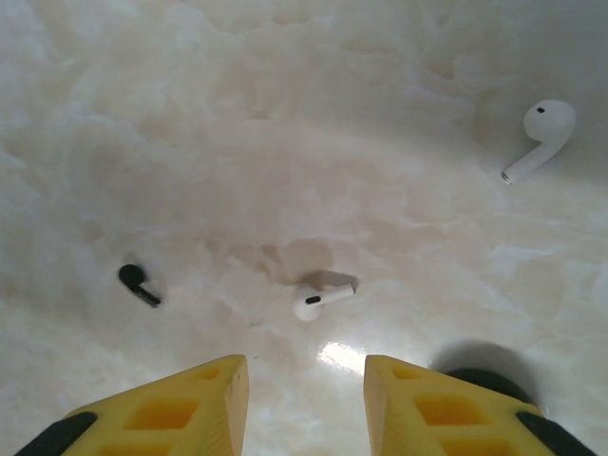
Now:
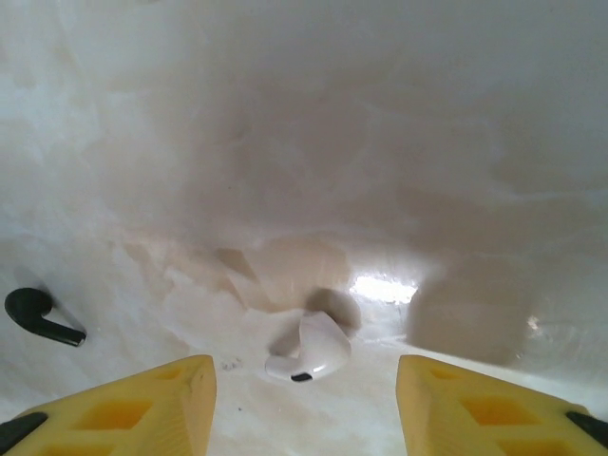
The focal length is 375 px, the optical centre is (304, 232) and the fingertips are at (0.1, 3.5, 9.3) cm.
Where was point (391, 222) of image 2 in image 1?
[357, 234]
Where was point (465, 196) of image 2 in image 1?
[392, 222]
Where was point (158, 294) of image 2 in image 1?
[219, 273]
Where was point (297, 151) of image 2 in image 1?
[313, 194]
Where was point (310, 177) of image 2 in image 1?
[318, 208]
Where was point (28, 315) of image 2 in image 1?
[132, 281]
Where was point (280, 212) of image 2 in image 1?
[300, 225]
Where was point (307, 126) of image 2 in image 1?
[319, 183]
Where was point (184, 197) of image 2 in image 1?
[249, 214]
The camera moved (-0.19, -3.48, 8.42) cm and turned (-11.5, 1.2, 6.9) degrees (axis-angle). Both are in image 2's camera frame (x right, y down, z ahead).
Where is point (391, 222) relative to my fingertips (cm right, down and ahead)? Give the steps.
Same point in image 1: (357, 234)
Lens distortion: small
With the camera's turn undone = (357, 234) rotated by (11.5, -1.2, -6.9) degrees = (345, 152)
Parallax in y = 152 - 222 = -70 px
Pixels from centre = 152 - 232 = -80 px
Depth = (focal length * move down - pixels from centre * move ahead) / parallax = (375 * (-3.48) - (-80) * 8.42) / (-70) = (-1305 - (-673.6)) / (-70) = -631.4 / (-70) = 9.0 cm
Right of the camera = (x - centre x) * depth / focal length = (391 - 304) * 9.0 / 375 = 2.1 cm
Down from the camera = (y - centre y) * depth / focal length = (222 - 232) * 9.0 / 375 = -0.2 cm
Offset = (right, down, depth) - fingertips = (2.1, -0.2, 9.0) - (0.1, 3.5, 9.3) = (2.0, -3.7, -0.3) cm
Between the fingers? no
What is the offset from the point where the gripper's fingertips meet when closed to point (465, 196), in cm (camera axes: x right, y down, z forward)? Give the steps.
Same point in image 1: (392, 222)
Lens distortion: small
With the camera's turn undone = (392, 222) rotated by (11.5, -1.2, -6.9) degrees = (380, 135)
Parallax in x = 380 - 465 = -85 px
Pixels from centre = 380 - 304 = 76 px
Depth = (focal length * move right - pixels from centre * move ahead) / parallax = (375 * (-0.19) - 76 * 8.42) / (-85) = (-71.25 - 639.92) / (-85) = -711.17 / (-85) = 8.4 cm
Right of the camera = (x - centre x) * depth / focal length = (465 - 304) * 8.4 / 375 = 3.6 cm
Down from the camera = (y - centre y) * depth / focal length = (196 - 232) * 8.4 / 375 = -0.8 cm
Offset = (right, down, depth) - fingertips = (3.6, -0.8, 8.4) - (0.1, 3.5, 9.3) = (3.5, -4.3, -0.9) cm
Between the fingers? no
